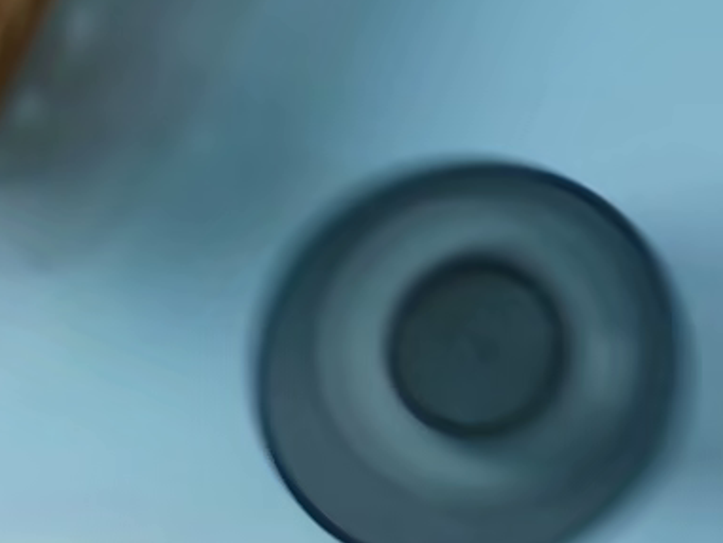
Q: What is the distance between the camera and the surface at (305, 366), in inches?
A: About 8.1 inches.
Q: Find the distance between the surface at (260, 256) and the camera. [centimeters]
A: About 29.7 centimeters.
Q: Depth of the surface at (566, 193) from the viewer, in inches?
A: About 7.9 inches.
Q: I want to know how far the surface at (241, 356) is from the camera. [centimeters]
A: About 29.6 centimeters.
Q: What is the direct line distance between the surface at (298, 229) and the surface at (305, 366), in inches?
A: About 3.7 inches.
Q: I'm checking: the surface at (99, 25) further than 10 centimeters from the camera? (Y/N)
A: Y.
